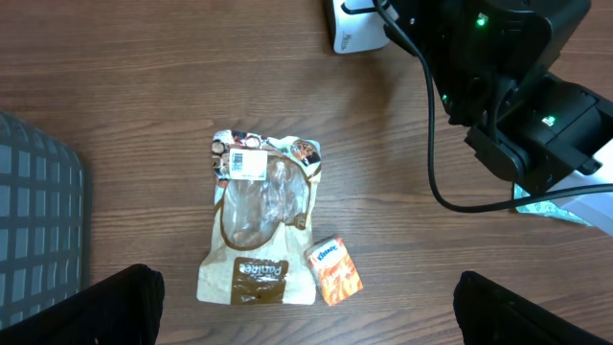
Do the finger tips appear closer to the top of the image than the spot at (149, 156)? No.
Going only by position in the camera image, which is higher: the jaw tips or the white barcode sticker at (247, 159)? The white barcode sticker at (247, 159).
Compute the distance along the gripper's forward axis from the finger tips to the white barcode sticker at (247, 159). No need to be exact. Approx. 12 in.
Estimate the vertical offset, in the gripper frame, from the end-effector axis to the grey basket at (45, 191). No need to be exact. Down by 3 in.
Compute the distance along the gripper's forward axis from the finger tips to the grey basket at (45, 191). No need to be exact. Approx. 8 in.
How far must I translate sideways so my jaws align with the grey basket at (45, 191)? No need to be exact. Left by 10 in.
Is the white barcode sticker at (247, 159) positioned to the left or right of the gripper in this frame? Left.
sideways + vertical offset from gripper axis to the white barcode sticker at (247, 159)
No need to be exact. Left by 3 in / down by 4 in.
